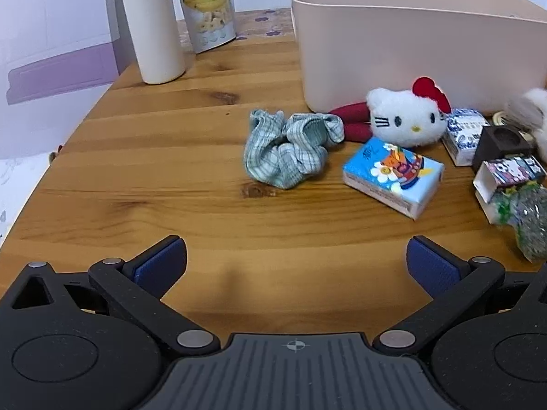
Length of the straight line joining the banana snack pouch at (208, 1) and the lilac board at (21, 40)? No need to be exact. Don't use digits.

Five hundred nineteen millimetres

Length of the straight line joining the wooden table at (160, 178) and the checked cloth at (288, 148)? No need to be exact. Don't use digits.

One hundred eighteen millimetres

Length of the straight line joining the tissue pack at (392, 176) and the white flask at (153, 19)? No need to be exact. Don't use digits.

Three hundred thirty-seven millimetres

Length of the straight line joining the cartoon box at (509, 176) and the pink bin at (427, 54)? No need to be exact. Don't use digits.

One hundred twenty-five millimetres

For my lab report, what is the width of the checked cloth at (288, 148)? No need to be exact. Don't use digits.

Sixty-five millimetres

How far into the scene is the lilac board at (21, 40), counting from the camera? No need to be exact. Don't use digits.

Five hundred eighty-one millimetres

